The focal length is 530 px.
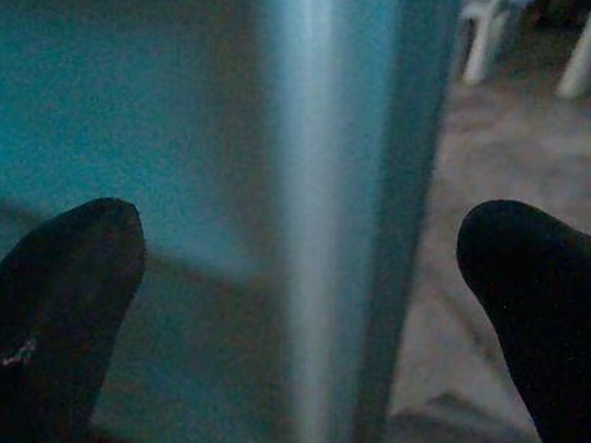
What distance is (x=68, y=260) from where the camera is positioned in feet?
0.242

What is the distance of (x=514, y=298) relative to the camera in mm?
91

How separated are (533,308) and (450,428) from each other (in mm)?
891

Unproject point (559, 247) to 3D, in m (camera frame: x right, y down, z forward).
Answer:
(0.041, 0.004, 0.083)

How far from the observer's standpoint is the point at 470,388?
928mm

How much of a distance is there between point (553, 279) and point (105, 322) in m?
0.070

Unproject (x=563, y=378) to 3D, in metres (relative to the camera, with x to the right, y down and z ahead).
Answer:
(0.037, 0.022, 0.076)

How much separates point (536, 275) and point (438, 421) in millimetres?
890

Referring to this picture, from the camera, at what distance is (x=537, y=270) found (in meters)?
0.086

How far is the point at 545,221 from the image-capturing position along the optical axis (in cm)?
9.3

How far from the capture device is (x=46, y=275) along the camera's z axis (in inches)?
2.74

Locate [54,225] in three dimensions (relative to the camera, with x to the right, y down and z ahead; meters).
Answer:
(-0.040, 0.001, 0.085)

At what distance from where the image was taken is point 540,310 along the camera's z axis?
0.083m

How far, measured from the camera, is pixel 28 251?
0.076 meters

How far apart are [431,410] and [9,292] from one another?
92.9cm

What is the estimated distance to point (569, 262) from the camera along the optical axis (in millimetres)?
80
